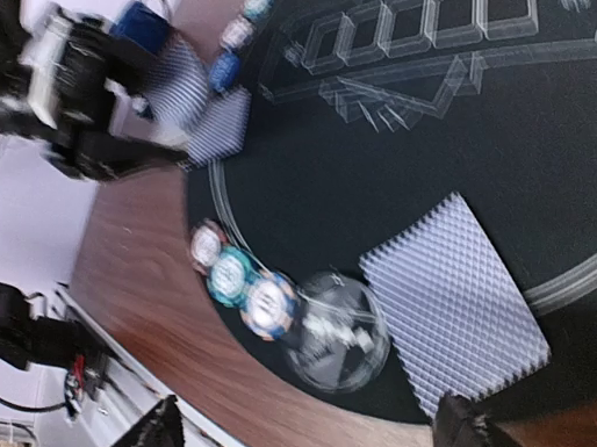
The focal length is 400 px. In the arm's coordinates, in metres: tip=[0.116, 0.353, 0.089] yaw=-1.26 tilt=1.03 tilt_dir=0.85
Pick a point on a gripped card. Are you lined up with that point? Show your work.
Gripped card: pixel (174, 74)
Spot straight below the gripper: (444, 393)
Error right in the picture ~ -0.117 m
Error up in the picture ~ 0.195 m
Picture right, in the arm's axes = (cos(yaw), sin(yaw)) = (cos(-1.26), sin(-1.26)) = (0.306, -0.952)
Picture up, in the arm's axes = (-sin(yaw), cos(yaw)) = (0.952, 0.306)
Move = error right * picture right + error up * picture up = -0.117 * (0.306, -0.952) + 0.195 * (0.952, 0.306) = (0.150, 0.171) m
New position = tip + move = (0.116, 0.353) + (0.150, 0.171) = (0.266, 0.524) m
Distance to move = sqrt(0.150**2 + 0.171**2) = 0.227 m
Lined up (within 0.02 m)? 0.227 >= 0.02, so no
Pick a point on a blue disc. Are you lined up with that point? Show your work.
Blue disc: pixel (224, 71)
Spot straight below the gripper: (444, 393)
Error right in the picture ~ -0.181 m
Error up in the picture ~ 0.298 m
Picture right, in the arm's axes = (cos(yaw), sin(yaw)) = (cos(-1.26), sin(-1.26)) = (0.306, -0.952)
Picture up, in the arm's axes = (-sin(yaw), cos(yaw)) = (0.952, 0.306)
Move = error right * picture right + error up * picture up = -0.181 * (0.306, -0.952) + 0.298 * (0.952, 0.306) = (0.228, 0.263) m
New position = tip + move = (0.116, 0.353) + (0.228, 0.263) = (0.344, 0.616) m
Distance to move = sqrt(0.228**2 + 0.263**2) = 0.348 m
Lined up (within 0.02 m)? 0.348 >= 0.02, so no
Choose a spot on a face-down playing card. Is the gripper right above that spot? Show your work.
Face-down playing card: pixel (457, 304)
Spot straight below the gripper: (444, 393)
Error right in the picture ~ 0.010 m
Error up in the picture ~ 0.040 m
Picture right, in the arm's axes = (cos(yaw), sin(yaw)) = (cos(-1.26), sin(-1.26)) = (0.306, -0.952)
Picture up, in the arm's axes = (-sin(yaw), cos(yaw)) = (0.952, 0.306)
Move = error right * picture right + error up * picture up = 0.010 * (0.306, -0.952) + 0.040 * (0.952, 0.306) = (0.041, 0.003) m
New position = tip + move = (0.116, 0.353) + (0.041, 0.003) = (0.157, 0.356) m
Distance to move = sqrt(0.041**2 + 0.003**2) = 0.041 m
Lined up (within 0.02 m)? 0.041 >= 0.02, so no
